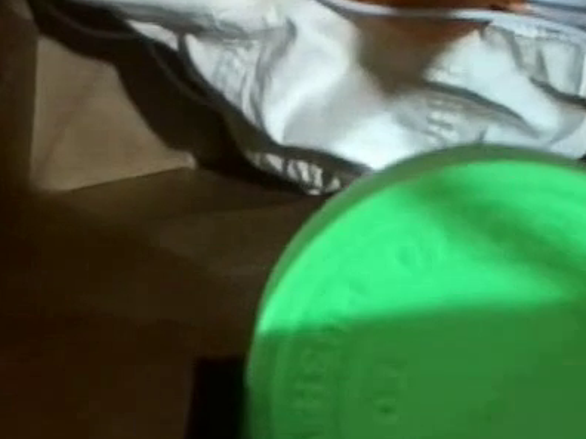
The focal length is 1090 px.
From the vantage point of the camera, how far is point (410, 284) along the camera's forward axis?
14.0 cm

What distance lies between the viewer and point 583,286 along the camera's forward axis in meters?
0.141

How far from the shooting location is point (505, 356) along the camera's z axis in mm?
142

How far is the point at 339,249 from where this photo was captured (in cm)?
13.9

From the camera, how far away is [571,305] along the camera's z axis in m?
0.141

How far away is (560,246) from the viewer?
13.9 centimetres
